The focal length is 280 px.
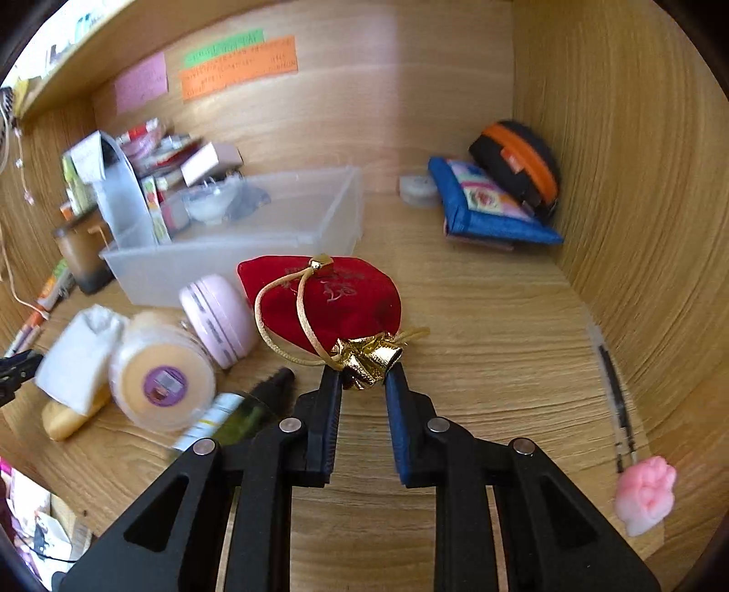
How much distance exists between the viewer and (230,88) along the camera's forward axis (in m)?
0.31

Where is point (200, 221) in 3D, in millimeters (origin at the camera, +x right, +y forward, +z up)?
(-227, 344, 116)

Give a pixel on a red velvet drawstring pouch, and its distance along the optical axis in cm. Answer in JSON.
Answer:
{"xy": [326, 303], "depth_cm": 12.2}

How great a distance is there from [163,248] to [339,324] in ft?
0.54

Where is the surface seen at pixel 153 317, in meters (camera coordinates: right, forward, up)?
(-0.142, 0.155, -0.010)

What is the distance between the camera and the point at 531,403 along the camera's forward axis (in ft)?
0.48

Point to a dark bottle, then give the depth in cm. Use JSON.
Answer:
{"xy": [237, 419], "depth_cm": 12.0}

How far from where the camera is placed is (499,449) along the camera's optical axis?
67 mm

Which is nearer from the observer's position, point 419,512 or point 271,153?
point 419,512

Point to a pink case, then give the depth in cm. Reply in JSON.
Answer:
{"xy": [219, 319], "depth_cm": 15.3}

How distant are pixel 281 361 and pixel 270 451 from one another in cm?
12.8

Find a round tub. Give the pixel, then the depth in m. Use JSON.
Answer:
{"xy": [162, 378], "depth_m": 0.129}

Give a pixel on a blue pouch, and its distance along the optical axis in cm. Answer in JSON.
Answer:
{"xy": [483, 205], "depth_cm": 24.1}

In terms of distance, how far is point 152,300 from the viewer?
0.773 feet

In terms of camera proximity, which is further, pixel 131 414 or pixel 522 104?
pixel 522 104

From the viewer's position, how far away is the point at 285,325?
11.9cm

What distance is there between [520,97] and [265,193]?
37.1 cm

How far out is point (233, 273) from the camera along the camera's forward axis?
187 mm

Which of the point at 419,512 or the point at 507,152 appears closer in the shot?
the point at 419,512

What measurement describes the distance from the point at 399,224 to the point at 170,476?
330 mm

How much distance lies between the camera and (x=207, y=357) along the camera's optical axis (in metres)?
0.15

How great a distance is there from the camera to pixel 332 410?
0.08m

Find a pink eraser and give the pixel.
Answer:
[645,492]
